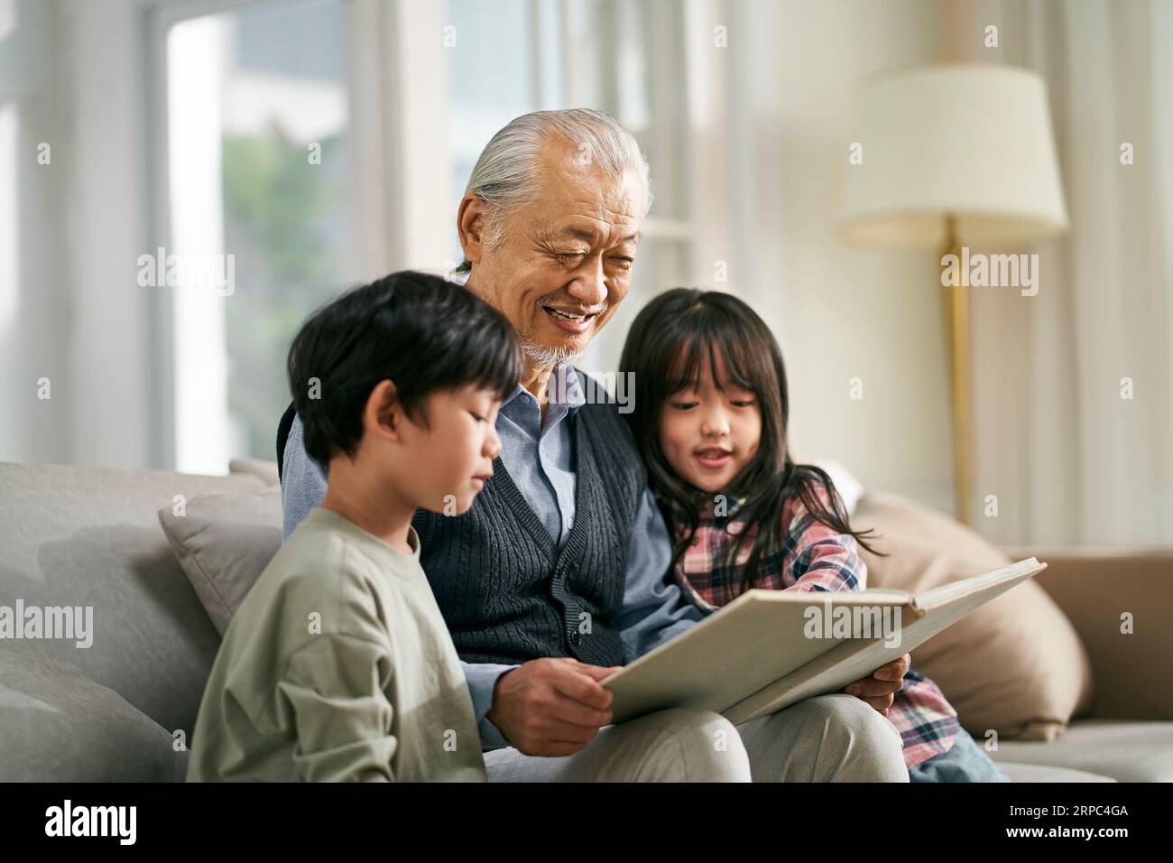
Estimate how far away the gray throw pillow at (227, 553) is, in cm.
142.6
